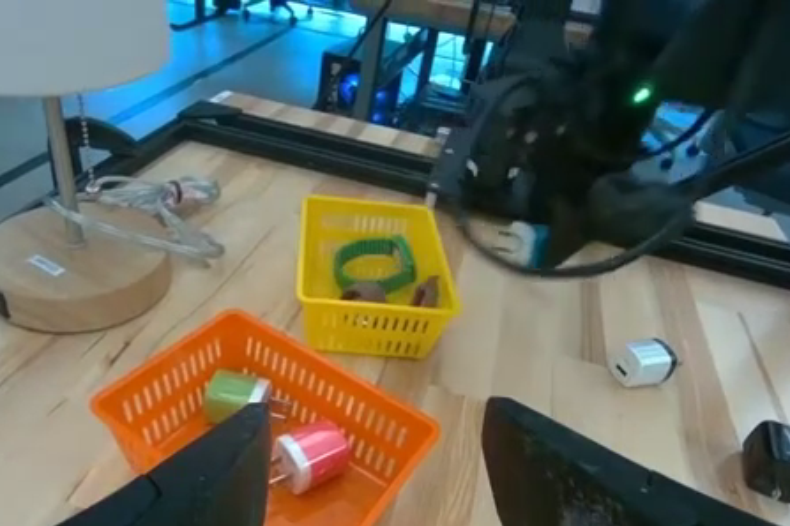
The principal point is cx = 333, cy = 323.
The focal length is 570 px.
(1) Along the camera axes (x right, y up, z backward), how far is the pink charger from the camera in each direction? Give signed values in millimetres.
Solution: [-11, -71, -318]
